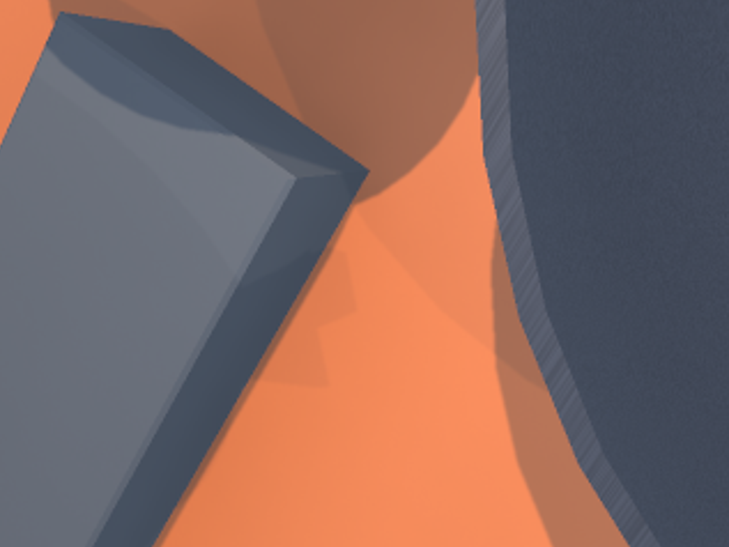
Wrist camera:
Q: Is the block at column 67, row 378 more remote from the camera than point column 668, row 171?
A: Yes.
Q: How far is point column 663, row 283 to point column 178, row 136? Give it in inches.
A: Roughly 3.1 in in a straight line.
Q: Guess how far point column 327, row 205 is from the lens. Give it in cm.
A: Close to 18.9 cm.
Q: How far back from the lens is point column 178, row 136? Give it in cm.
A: About 17.4 cm from the camera.
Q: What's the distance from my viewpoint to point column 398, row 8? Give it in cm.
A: Depth: 19.2 cm.
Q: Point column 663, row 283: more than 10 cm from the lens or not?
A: Yes.
